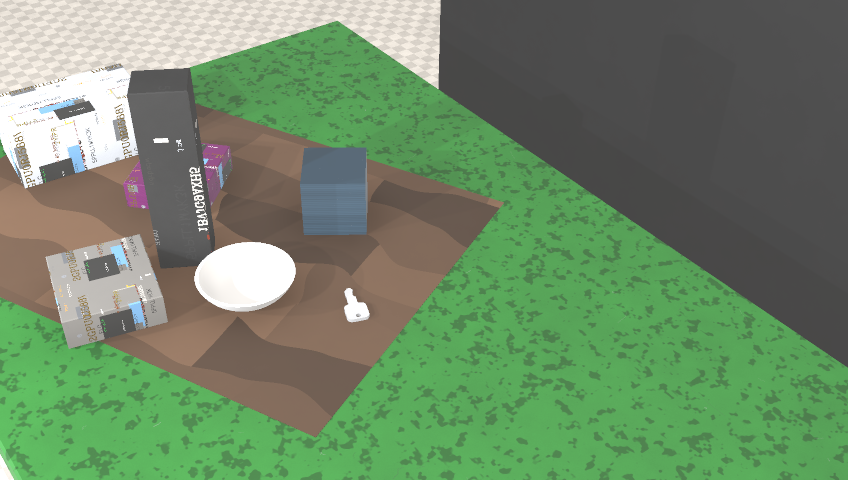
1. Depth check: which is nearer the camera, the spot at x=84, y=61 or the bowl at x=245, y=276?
bowl at x=245, y=276
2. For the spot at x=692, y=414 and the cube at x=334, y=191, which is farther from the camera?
cube at x=334, y=191
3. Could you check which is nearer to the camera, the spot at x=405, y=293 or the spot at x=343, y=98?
spot at x=405, y=293
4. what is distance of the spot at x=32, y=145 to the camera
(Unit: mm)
925
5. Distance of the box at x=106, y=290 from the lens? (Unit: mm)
795
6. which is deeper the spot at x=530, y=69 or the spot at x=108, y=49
spot at x=108, y=49
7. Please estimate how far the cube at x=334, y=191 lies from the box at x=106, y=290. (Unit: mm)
203
